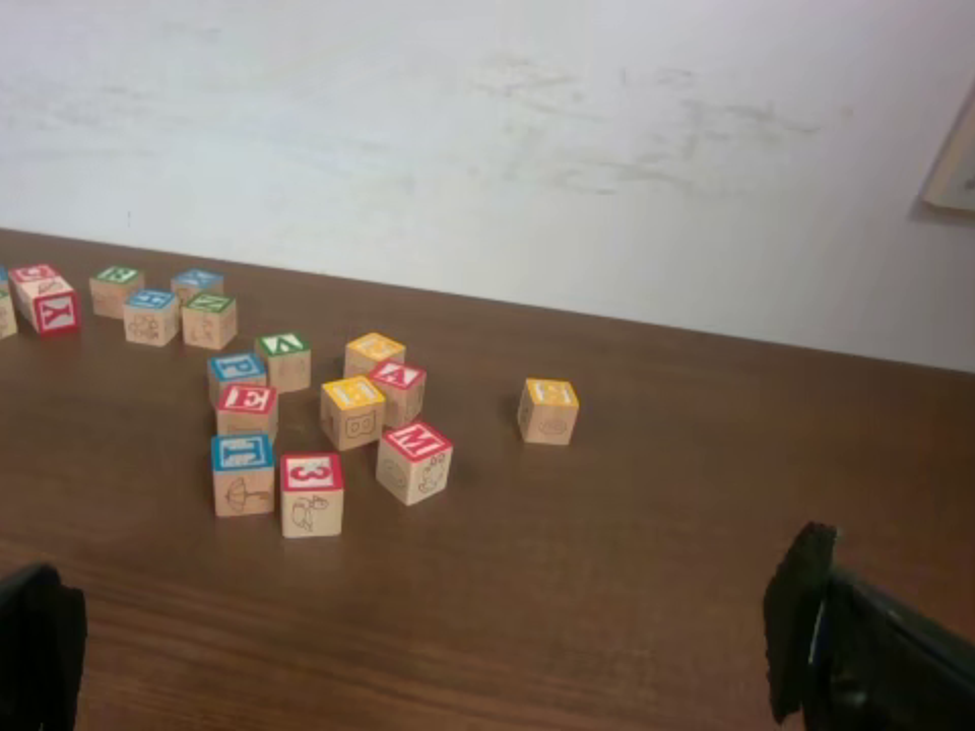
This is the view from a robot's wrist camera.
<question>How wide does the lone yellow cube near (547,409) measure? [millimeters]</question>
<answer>~36 millimeters</answer>
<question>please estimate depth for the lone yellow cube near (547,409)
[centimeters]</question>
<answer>~41.8 centimeters</answer>
